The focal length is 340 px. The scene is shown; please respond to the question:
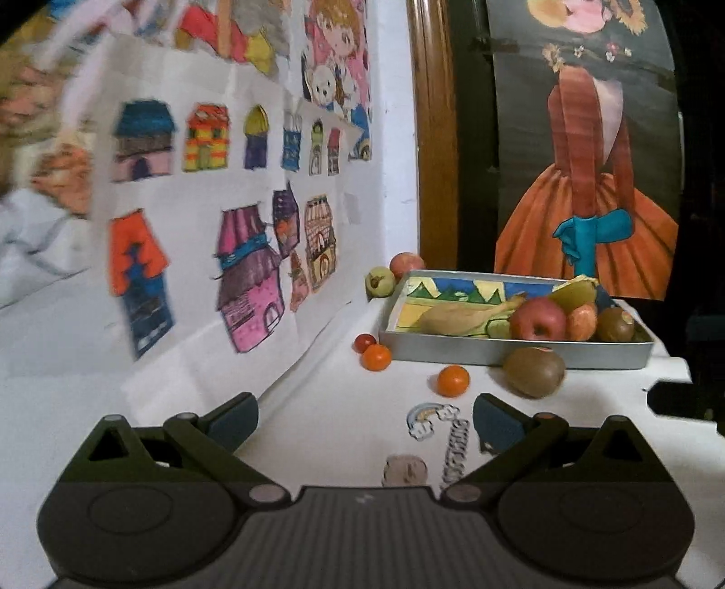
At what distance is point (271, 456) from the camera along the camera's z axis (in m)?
0.251

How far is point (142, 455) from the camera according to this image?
0.066 metres

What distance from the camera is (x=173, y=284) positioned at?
0.185 m

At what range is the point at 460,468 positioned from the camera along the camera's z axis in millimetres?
235

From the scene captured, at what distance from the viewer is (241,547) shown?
1.61 inches

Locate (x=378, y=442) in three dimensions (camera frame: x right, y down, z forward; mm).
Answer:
(11, 107, 268)

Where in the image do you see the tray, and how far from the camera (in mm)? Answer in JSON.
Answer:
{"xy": [517, 351], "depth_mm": 322}

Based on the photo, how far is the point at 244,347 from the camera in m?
0.253

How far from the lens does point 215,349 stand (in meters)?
0.223

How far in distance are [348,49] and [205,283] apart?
0.423m

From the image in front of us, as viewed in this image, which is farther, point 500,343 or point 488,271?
point 488,271

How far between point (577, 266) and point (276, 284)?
0.838 meters

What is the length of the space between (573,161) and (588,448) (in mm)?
895

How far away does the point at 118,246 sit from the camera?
0.464 ft

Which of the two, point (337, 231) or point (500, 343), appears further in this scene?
point (337, 231)

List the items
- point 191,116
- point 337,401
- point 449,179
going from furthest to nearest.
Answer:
point 449,179, point 337,401, point 191,116

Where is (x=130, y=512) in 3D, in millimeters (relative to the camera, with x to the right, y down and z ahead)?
(-43, 36, 42)

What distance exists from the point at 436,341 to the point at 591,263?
0.705 meters
